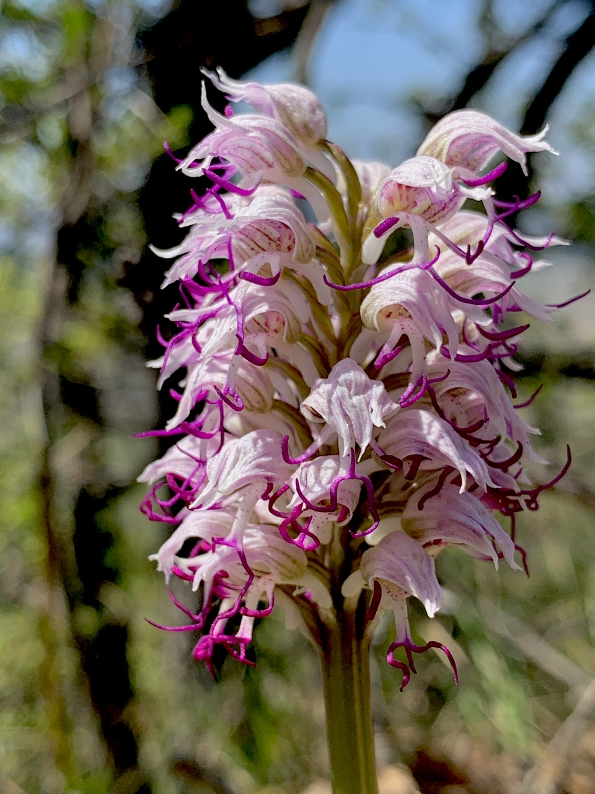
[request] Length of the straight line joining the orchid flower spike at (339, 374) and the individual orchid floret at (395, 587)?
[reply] ~0.031 m
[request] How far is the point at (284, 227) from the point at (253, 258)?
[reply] ~0.006 m
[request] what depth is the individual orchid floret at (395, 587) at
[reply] ~0.134 m
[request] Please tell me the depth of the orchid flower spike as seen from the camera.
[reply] ~0.130 m
